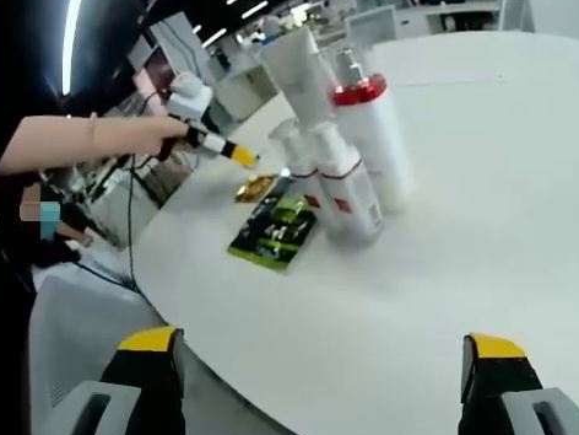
1. Find the distance between pixel [490, 225] and pixel [400, 3]. Give it in inches. Number only.
179
2. Find the distance between pixel [460, 43] and pixel [156, 20]. Give it in inches. Number only.
198
3. Find the distance between pixel [346, 172] and pixel [488, 76]. Give it in inches. Number only.
18
